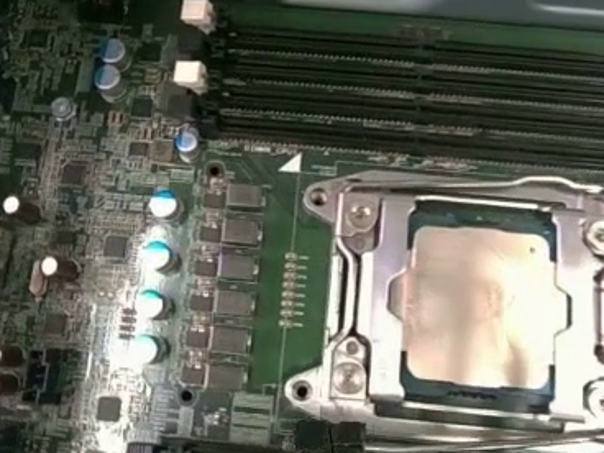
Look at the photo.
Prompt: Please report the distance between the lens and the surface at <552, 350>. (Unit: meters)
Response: 0.181

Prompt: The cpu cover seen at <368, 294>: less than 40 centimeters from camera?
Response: yes

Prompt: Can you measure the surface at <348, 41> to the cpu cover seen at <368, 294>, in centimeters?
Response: 7.9

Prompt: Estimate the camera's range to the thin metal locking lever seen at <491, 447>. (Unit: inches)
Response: 7.1

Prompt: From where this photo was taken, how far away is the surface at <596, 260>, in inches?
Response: 7.4

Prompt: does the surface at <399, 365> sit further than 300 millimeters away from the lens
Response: no

